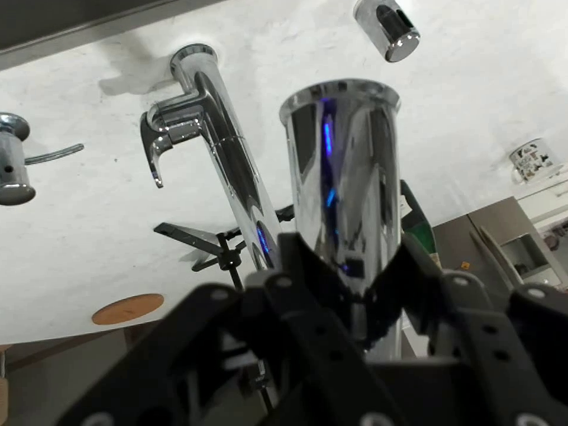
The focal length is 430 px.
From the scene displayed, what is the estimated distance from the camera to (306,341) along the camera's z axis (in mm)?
93

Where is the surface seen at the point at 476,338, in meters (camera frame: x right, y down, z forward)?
(0.042, 0.027, 0.096)

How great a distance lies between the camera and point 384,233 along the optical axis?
153 mm

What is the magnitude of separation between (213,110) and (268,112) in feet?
0.680

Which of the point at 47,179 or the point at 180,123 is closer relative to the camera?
the point at 180,123

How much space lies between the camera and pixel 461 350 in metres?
0.096

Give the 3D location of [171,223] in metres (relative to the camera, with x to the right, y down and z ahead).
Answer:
(-0.221, 0.020, 0.844)

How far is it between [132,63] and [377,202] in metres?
0.376

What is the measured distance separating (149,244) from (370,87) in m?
0.818

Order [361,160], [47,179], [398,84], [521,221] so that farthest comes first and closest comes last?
1. [521,221]
2. [398,84]
3. [47,179]
4. [361,160]

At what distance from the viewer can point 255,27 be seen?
467 millimetres

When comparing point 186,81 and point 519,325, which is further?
point 186,81

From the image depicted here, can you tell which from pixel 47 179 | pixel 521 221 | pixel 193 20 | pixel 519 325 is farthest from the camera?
pixel 521 221

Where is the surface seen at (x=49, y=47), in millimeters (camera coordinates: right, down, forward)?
(-215, -152, 389)

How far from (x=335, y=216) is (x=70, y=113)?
42.1 centimetres

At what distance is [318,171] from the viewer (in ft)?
0.507

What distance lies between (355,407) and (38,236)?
0.732 m

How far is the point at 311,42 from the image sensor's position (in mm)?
528

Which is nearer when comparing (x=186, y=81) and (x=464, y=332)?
(x=464, y=332)

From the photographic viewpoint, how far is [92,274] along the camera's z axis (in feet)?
3.041

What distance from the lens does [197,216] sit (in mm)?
864

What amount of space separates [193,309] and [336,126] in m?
0.080

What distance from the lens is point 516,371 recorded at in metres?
0.086
